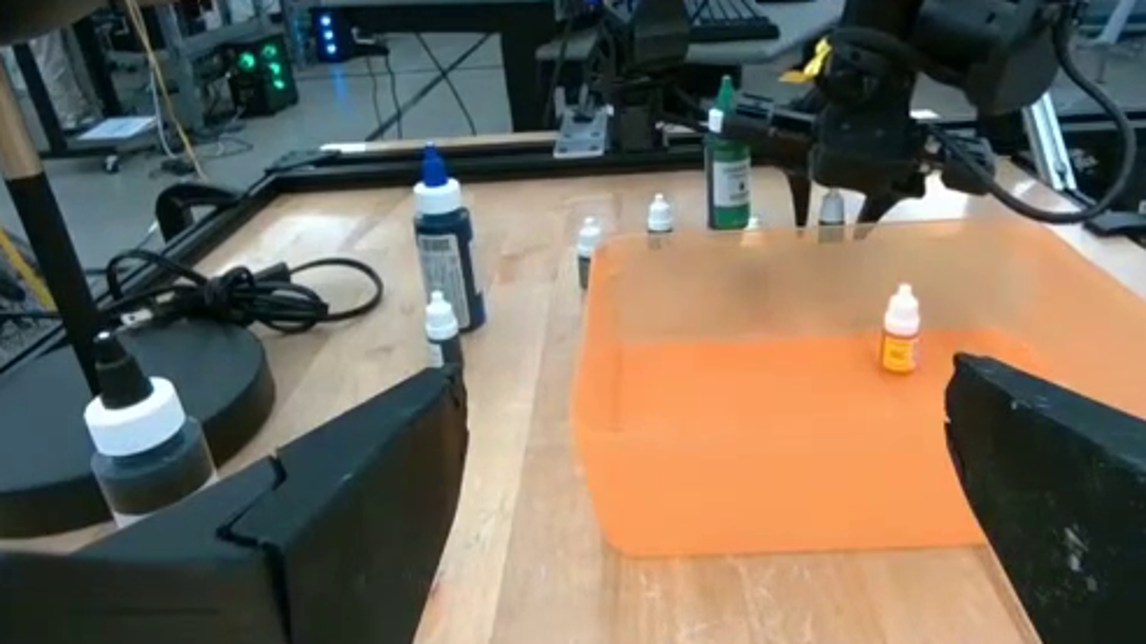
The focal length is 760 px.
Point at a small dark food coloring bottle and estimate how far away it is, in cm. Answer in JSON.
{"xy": [152, 459], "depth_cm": 24.5}
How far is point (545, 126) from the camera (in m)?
1.10
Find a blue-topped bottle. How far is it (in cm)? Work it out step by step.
Location: (442, 217)
Endpoints: (431, 144), (458, 323)
Span in the image = √((458 - 431)² + (323 - 144)²) = 181 px
Physical span ≈ 11.4 cm
Depth = focal length · physical span / span in the image = 760 · 11.4 / 181 = 47.9 cm
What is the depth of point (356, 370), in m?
0.44
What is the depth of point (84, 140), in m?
3.44
